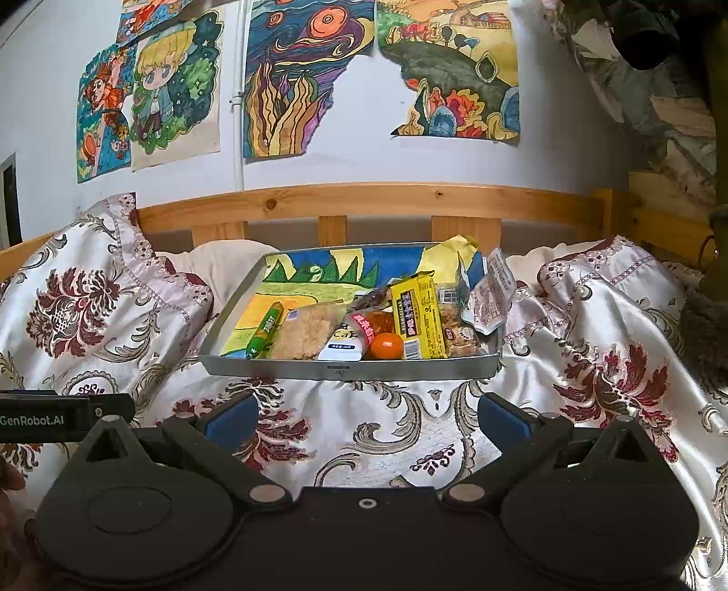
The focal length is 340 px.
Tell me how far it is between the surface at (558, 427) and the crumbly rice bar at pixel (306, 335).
Roughly 0.342 m.
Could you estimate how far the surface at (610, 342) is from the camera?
Roughly 0.276 m.
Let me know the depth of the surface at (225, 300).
Roughly 0.521 m.
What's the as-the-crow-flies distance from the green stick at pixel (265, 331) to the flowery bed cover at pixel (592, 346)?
Roughly 0.370 m.
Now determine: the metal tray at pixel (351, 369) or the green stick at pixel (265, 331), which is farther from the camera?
The green stick.
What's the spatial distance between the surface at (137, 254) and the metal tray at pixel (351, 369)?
Roughly 0.471 m.
